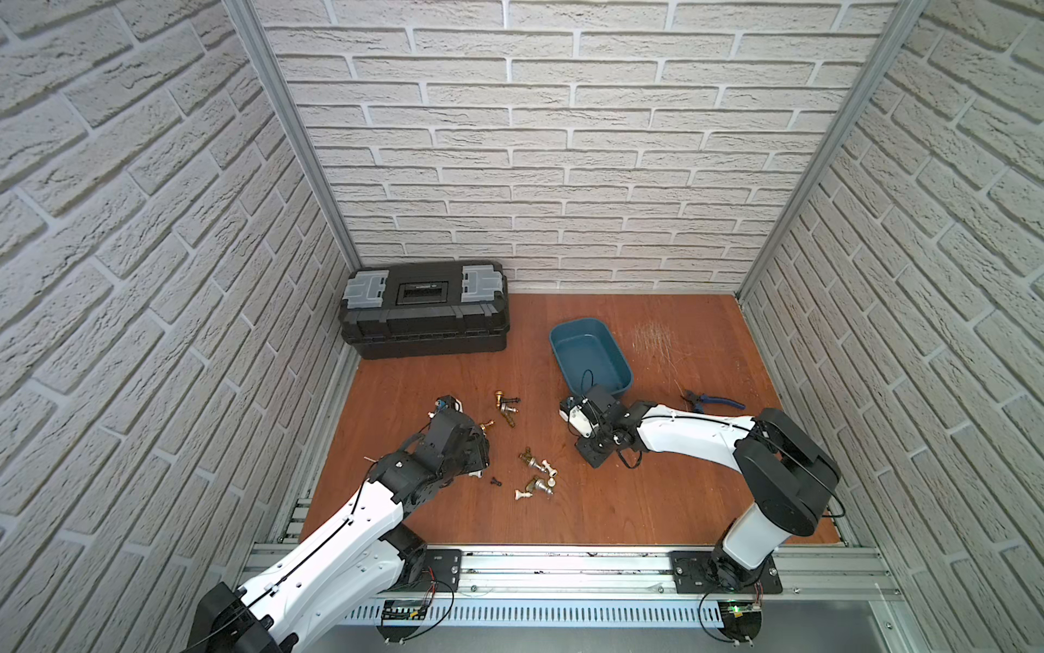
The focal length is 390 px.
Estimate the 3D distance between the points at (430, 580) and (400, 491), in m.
0.32
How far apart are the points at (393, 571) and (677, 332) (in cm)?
89.1
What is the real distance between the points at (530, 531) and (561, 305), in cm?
63.8
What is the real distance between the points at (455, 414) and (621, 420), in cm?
28.2
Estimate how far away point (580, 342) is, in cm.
109.4
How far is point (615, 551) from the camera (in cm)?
78.7
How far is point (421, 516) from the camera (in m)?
0.82
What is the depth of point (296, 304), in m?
0.90
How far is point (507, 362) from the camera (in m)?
1.07
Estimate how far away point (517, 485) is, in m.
0.86
